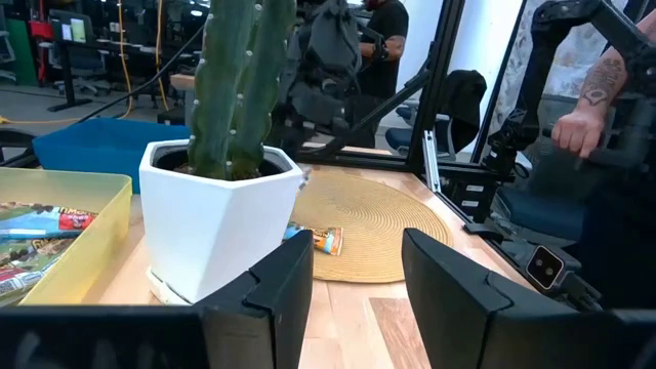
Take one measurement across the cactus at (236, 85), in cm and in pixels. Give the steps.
Physical size: about 6.4 cm
Edge pixels: (195, 78), (276, 93)
Apparent size = sqrt((276 - 195)^2 + (93 - 78)^2) = 82 px
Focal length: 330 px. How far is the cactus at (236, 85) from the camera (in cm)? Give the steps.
Depth = focal length * physical size / apparent size = 330 * 6.4 / 82 = 25.8 cm
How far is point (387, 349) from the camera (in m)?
0.32
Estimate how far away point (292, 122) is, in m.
0.47
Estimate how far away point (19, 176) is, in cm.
39.7
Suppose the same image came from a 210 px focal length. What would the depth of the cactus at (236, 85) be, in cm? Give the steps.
Depth = focal length * physical size / apparent size = 210 * 6.4 / 82 = 16.4 cm
